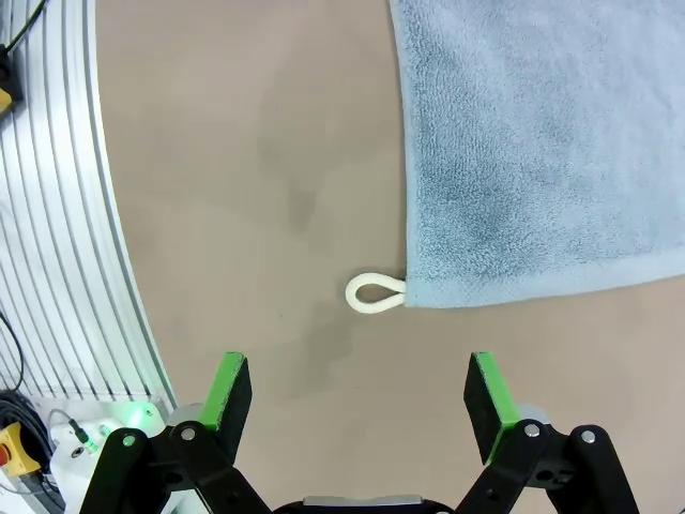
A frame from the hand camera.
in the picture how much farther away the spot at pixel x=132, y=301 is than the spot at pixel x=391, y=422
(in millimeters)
129
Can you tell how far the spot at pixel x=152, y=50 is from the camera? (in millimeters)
160
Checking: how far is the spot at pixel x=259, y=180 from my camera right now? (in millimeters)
184
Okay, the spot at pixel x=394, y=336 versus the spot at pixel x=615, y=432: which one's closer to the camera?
spot at pixel x=394, y=336
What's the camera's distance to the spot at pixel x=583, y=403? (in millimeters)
231
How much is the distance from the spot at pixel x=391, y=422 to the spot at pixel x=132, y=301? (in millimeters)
289
